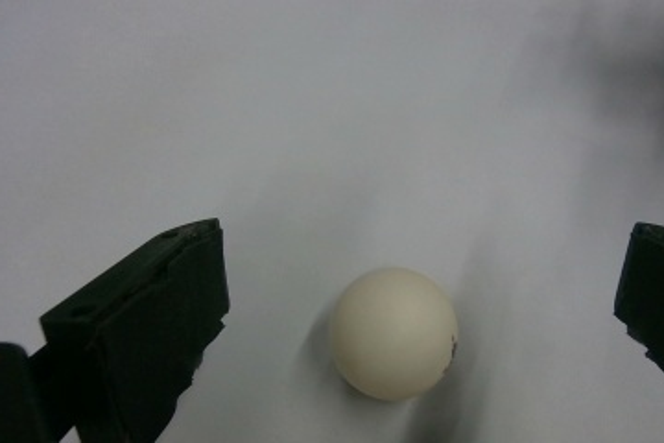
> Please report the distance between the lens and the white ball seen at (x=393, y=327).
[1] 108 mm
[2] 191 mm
[1]
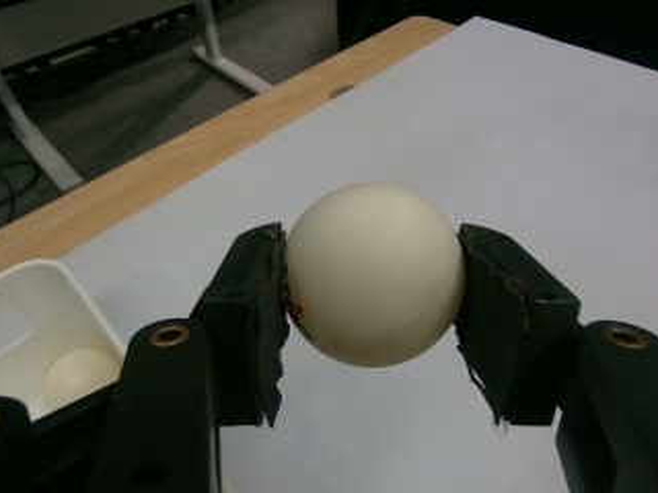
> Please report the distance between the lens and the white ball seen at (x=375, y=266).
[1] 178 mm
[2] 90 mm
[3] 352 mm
[2]
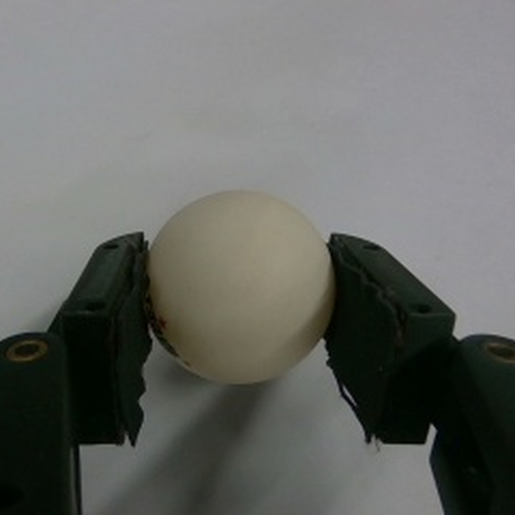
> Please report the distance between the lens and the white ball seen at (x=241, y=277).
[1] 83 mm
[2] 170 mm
[1]
